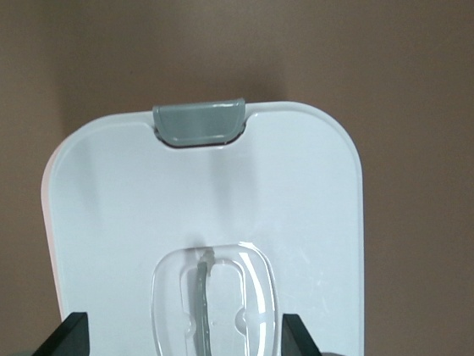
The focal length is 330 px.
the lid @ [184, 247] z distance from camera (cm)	25.0
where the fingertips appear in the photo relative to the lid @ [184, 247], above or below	below
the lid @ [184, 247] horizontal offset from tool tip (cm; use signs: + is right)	-0.6
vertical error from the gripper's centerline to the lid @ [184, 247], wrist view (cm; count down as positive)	-2.4
